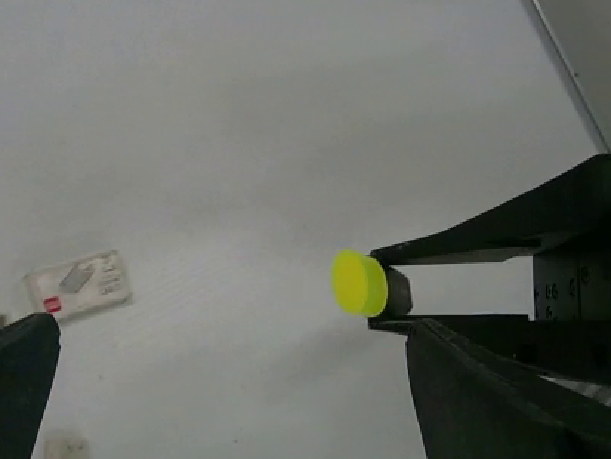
Work out how far point <373, 458> is from the camera's viewpoint. (Unit: meters) No need to be exact. Number only. Answer: 0.41
Work out how far point <454, 285> is from the camera's viewpoint. (Unit: meters) No need to be exact. Number only. Answer: 0.50
Work out how far point <533, 230> is from the camera's viewpoint. (Unit: meters) No need to be exact. Number only. Answer: 0.23
Work out how far point <221, 40> is from the camera's viewpoint. (Unit: meters) No need to be exact. Number only. Answer: 0.44
Work out how far point <419, 295> is from the camera's viewpoint. (Unit: meters) No need to be exact. Number only. Answer: 0.47
Work out how far point <37, 54> is from the camera's viewpoint. (Unit: meters) No need to be exact. Number only. Answer: 0.36
